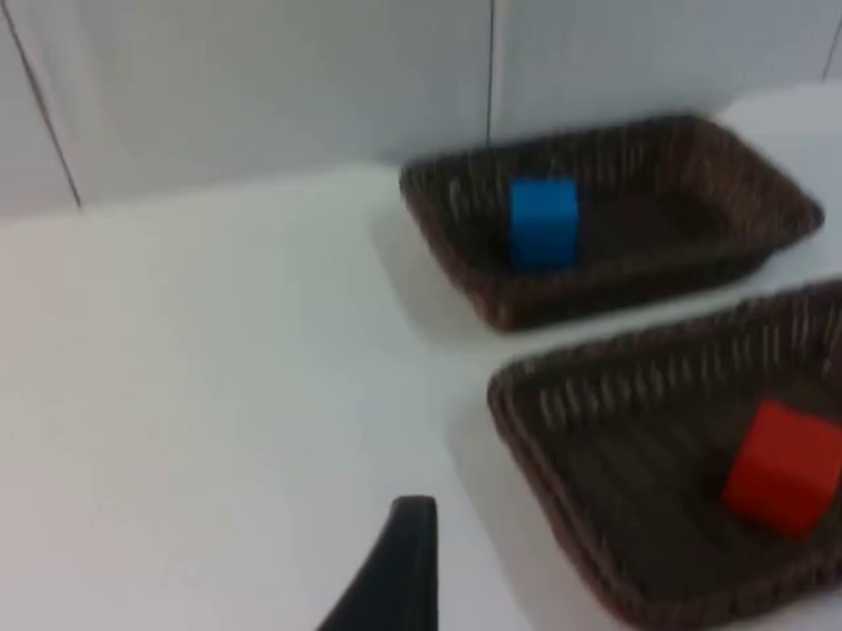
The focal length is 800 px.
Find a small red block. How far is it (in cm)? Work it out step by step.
Location: (787, 466)
Edge pixels: (764, 523), (812, 416)
Apparent size = √((812 − 764)² + (523 − 416)²) = 117 px
Actual size ≈ 6.6 cm
Depth = focal length × actual size / apparent size = 800 × 6.6 / 117 = 45.1 cm
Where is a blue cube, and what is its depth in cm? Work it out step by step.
Location: (545, 204)
Edge pixels: (511, 224), (578, 224)
Apparent size = 578 − 511 = 67 px
Actual size ≈ 5.0 cm
Depth = focal length × actual size / apparent size = 800 × 5.0 / 67 = 59.7 cm
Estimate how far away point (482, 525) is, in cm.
47.7
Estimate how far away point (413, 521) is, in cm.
10.4
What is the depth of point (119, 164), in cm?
71.7
